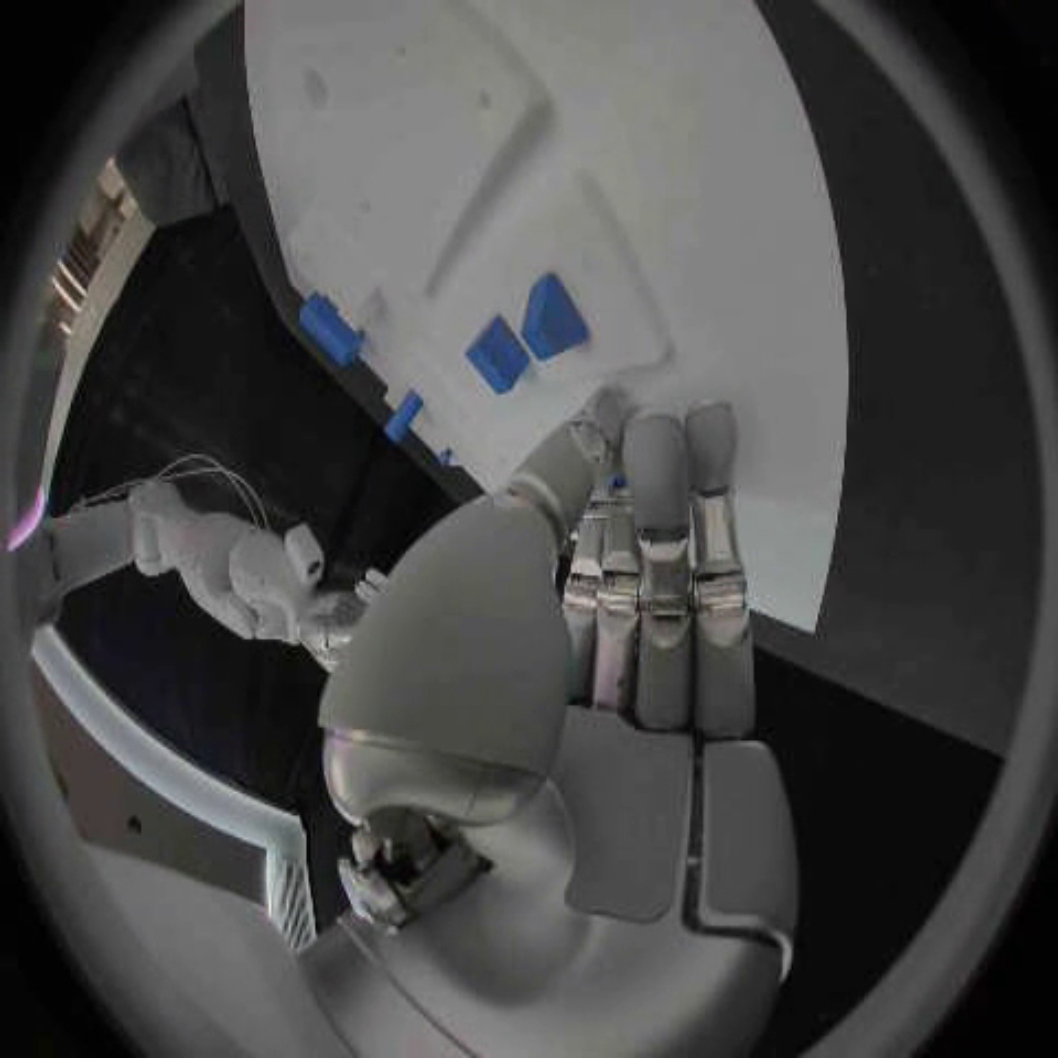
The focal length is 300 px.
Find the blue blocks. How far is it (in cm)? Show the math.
Pixel: (558, 320)
Endpoints: (531, 288), (565, 352)
Size in the image = sqrt((565 - 531)^2 + (352 - 288)^2) = 72 px
Real size: about 2.0 cm
Depth = focal length * real size / size in the image = 300 * 2.0 / 72 = 8.3 cm
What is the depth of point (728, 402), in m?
0.087
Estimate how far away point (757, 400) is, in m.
0.077
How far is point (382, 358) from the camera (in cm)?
25.6
